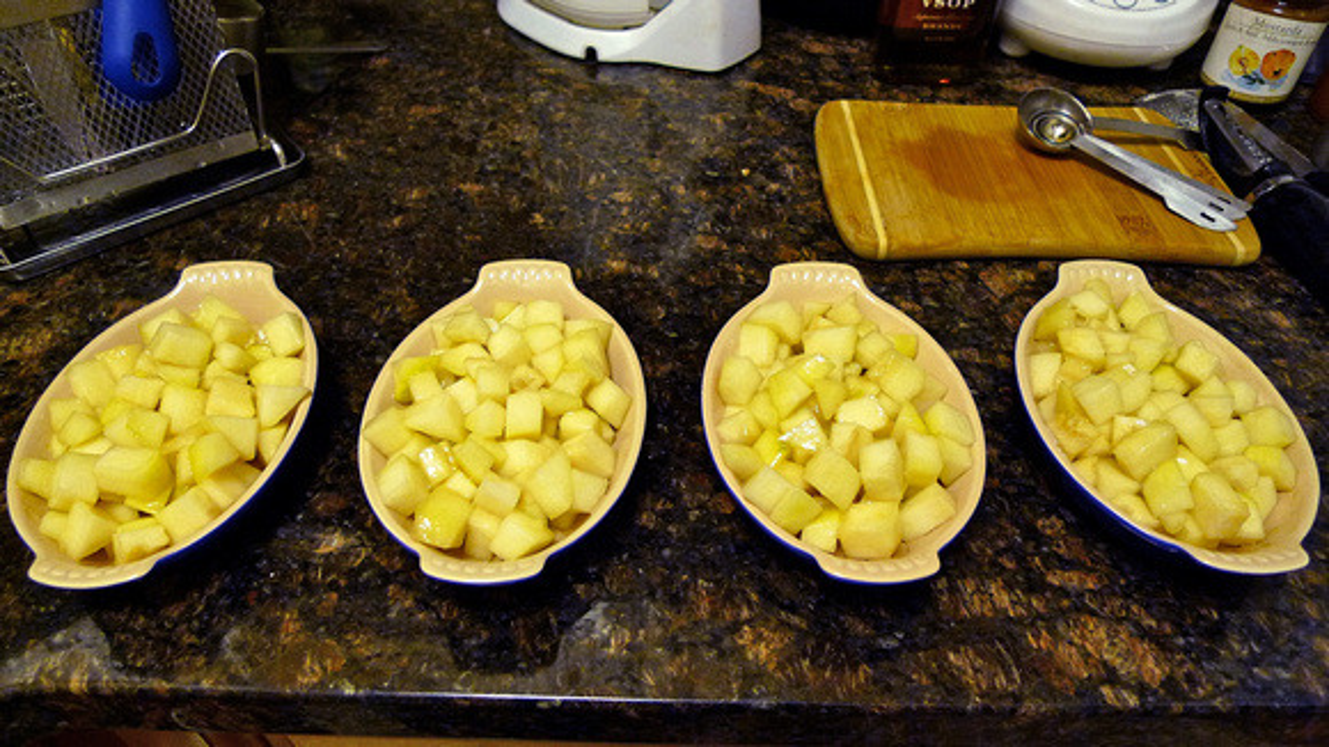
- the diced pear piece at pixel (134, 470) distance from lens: 0.35 meters
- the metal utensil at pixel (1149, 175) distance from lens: 0.52 meters
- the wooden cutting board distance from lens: 0.53 meters
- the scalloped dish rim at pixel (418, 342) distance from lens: 0.40 meters
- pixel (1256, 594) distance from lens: 0.37 meters
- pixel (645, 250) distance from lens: 0.51 meters
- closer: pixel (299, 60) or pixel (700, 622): pixel (700, 622)
